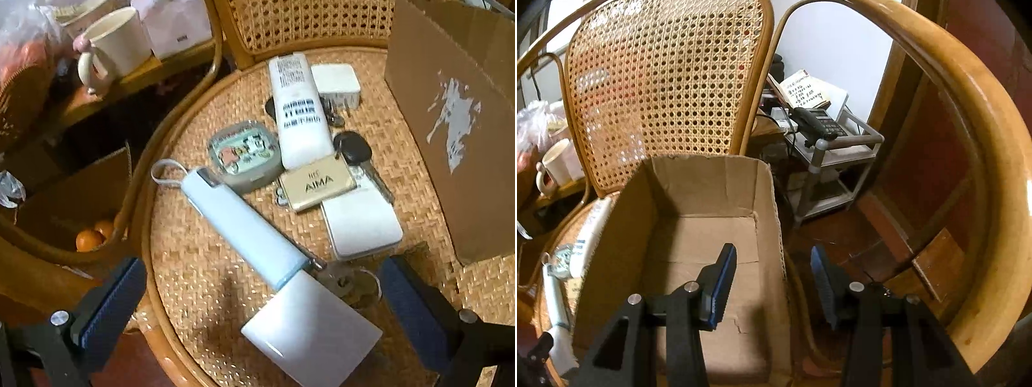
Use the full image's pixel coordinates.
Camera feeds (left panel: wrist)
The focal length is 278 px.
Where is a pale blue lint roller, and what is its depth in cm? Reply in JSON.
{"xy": [281, 270], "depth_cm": 15.8}
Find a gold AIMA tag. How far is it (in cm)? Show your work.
Location: (318, 184)
Edge pixels: (282, 195), (349, 170)
Apparent size = sqrt((349 - 282)^2 + (195 - 170)^2) = 72 px
Physical size: about 5.3 cm
Depth = focal length * physical size / apparent size = 278 * 5.3 / 72 = 20.5 cm
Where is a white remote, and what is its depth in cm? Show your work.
Location: (301, 113)
Edge pixels: (275, 115), (322, 104)
Apparent size = sqrt((322 - 275)^2 + (115 - 104)^2) = 48 px
Physical size: about 4.1 cm
Depth = focal length * physical size / apparent size = 278 * 4.1 / 48 = 23.7 cm
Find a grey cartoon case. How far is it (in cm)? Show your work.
Location: (246, 154)
Edge pixels: (215, 169), (278, 143)
Apparent size = sqrt((278 - 215)^2 + (169 - 143)^2) = 68 px
Physical size: about 5.4 cm
Depth = focal length * physical size / apparent size = 278 * 5.4 / 68 = 22.1 cm
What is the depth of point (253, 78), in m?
0.330
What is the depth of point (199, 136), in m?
0.280
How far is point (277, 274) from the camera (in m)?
0.158
